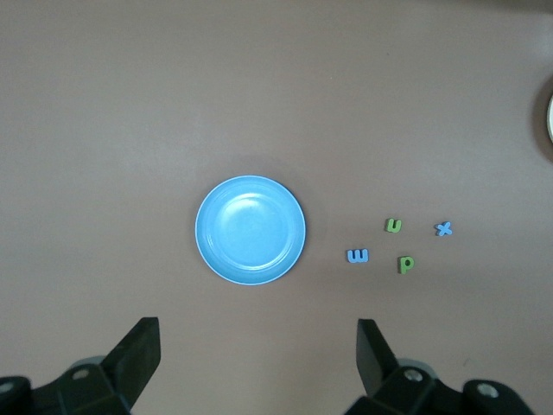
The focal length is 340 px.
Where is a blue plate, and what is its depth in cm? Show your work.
Position in the image: (251, 220)
Edges: (195, 230), (305, 230)
Apparent size = 305 - 195 = 110 px
Physical size ≈ 19.9 cm
Depth = focal length * physical size / apparent size = 340 * 19.9 / 110 = 61.5 cm
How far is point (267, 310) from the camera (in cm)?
64.1
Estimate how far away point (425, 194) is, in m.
0.62
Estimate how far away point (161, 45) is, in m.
0.60
